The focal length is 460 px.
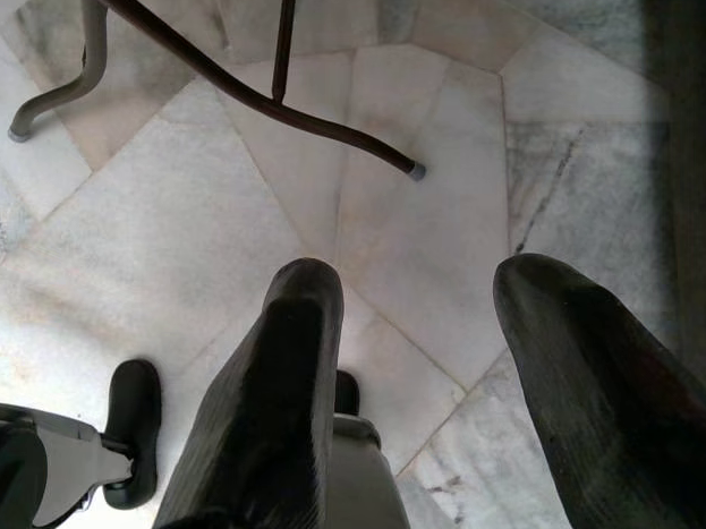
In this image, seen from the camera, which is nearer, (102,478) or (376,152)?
(102,478)

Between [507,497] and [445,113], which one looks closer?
[507,497]

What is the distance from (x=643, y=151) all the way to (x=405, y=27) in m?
0.41

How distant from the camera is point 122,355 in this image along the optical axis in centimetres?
64.9

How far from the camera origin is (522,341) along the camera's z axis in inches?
3.52

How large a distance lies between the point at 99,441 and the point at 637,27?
0.94 m

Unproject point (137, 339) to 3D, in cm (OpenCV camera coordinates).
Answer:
(-30.6, 10.7, 65.2)

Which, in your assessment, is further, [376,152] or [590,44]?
[590,44]

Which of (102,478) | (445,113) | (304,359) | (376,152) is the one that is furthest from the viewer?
(445,113)

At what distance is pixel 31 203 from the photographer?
27.22 inches

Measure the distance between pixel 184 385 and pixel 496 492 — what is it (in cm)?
45.2

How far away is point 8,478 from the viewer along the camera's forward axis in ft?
1.06

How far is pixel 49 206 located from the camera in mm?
689

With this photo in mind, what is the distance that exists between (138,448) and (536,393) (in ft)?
2.03

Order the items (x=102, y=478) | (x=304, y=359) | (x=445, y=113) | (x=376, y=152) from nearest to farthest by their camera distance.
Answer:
(x=304, y=359) < (x=102, y=478) < (x=376, y=152) < (x=445, y=113)

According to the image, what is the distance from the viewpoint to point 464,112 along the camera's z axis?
2.288 ft

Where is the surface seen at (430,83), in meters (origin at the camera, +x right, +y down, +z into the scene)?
(0.119, -0.280, 0.705)

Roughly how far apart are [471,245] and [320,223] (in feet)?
0.73

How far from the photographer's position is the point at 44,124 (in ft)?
2.33

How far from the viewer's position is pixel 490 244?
2.183 feet

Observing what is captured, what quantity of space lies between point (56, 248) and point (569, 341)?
77.2cm

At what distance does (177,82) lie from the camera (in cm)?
71.2

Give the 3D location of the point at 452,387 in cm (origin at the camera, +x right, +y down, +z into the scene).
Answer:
(13.9, 17.1, 63.7)
